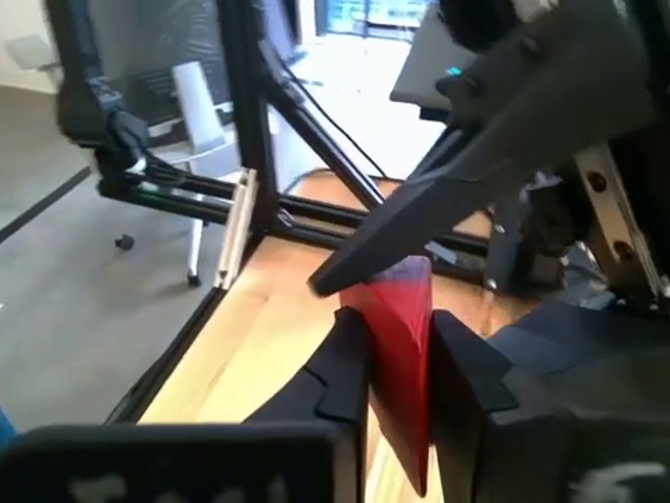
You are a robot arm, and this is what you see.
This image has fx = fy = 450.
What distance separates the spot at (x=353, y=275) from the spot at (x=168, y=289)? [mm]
1705 millimetres

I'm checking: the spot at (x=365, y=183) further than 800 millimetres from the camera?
no

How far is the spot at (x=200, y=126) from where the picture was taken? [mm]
1413 millimetres

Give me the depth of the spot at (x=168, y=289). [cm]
168.2 centimetres

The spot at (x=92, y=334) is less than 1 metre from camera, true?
no

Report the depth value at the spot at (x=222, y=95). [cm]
142.0 centimetres

